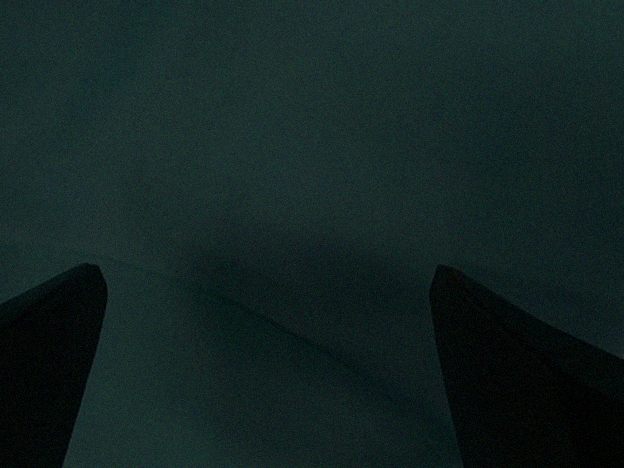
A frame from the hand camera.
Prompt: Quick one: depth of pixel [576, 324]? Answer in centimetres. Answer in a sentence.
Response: It's 15.9 cm away.

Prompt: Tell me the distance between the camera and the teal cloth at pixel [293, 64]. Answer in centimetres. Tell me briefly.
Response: Roughly 16.0 cm from the viewpoint.

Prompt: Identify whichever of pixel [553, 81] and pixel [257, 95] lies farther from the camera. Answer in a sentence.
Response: The more distant is pixel [257, 95].

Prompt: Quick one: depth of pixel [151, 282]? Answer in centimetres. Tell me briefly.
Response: Somewhere near 19.9 cm.

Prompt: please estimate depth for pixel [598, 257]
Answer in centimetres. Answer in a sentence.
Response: That's 15.2 cm.

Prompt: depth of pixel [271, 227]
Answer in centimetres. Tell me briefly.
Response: Maybe 17.8 cm.

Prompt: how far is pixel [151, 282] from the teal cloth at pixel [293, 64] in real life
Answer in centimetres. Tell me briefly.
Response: Looks like 8.6 cm.

